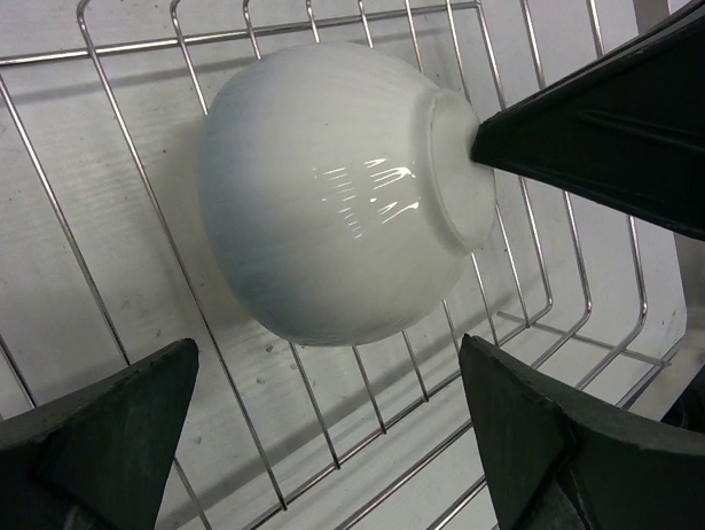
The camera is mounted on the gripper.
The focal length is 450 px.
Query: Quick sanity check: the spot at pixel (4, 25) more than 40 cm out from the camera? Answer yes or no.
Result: No.
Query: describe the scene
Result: A glossy white bowl is tipped on its side in a metal wire rack, with a pale, speckled surface behind the wires. Three dark gripper fingers reach in from the edges of the frame. Light reflects off the side of the bowl.
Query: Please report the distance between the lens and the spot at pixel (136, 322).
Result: 18.5 cm.
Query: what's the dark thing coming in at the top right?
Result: a black gripper finger
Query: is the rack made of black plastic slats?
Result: No, it's made of thin shiny metal wires.
